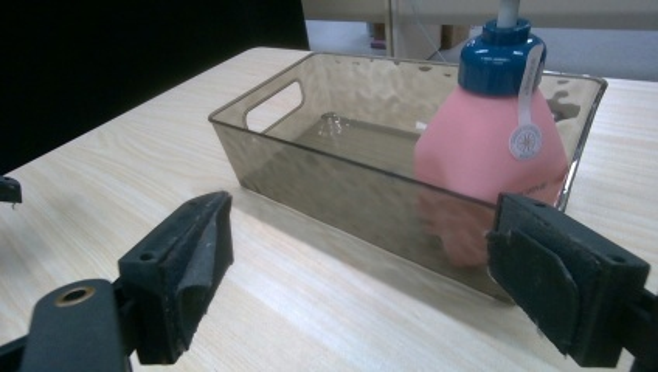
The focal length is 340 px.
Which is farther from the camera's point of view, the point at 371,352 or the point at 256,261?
the point at 256,261

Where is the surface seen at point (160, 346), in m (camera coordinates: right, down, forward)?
(-0.034, 0.032, 0.067)

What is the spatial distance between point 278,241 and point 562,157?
0.20 m

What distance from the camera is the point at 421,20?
160.4 centimetres

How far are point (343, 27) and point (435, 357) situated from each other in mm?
3023

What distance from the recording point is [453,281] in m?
0.22

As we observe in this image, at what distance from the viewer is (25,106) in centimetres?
74.2

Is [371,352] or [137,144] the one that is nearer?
[371,352]

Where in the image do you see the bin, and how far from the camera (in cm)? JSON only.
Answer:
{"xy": [326, 175], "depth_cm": 22.7}

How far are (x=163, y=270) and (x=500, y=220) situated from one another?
0.275ft

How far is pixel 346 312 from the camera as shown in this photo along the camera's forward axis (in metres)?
0.21

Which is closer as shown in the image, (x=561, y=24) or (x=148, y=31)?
(x=148, y=31)

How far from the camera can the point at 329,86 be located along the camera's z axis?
382 millimetres

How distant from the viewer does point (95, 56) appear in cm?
83.3

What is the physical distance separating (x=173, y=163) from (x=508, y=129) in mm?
351

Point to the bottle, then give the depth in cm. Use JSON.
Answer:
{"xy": [489, 146], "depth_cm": 16.4}

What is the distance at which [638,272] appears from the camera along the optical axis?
61mm

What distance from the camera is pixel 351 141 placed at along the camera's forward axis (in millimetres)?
360

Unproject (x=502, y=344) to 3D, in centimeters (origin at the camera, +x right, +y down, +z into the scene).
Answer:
(9.5, 8.8, 18.4)
